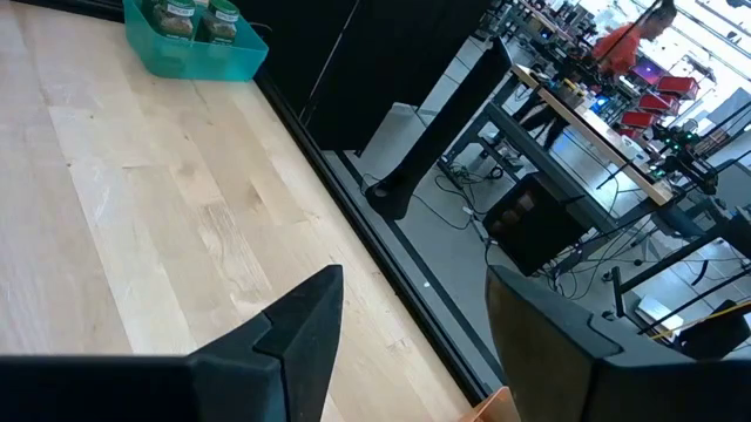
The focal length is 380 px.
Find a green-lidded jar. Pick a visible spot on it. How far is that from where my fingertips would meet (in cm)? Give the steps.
Where the fingertips would meet: at (414, 278), depth ~ 10.9 cm
Green-lidded jar: at (217, 29), depth ~ 57.1 cm
Ahead = object depth - fingertip depth = 57.1 - 10.9 = 46.2 cm
Right of the fingertips ~ -25.3 cm
Down from the fingertips ~ -29.7 cm
Straight-line distance = sqrt(ahead**2 + right**2 + down**2) = sqrt(46.2**2 + (-25.3)**2 + (-29.7)**2) = 60.5 cm
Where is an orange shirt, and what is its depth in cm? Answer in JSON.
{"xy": [618, 62], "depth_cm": 274.5}
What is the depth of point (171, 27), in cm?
53.2
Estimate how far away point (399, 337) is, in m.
0.465
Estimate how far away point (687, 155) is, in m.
2.265
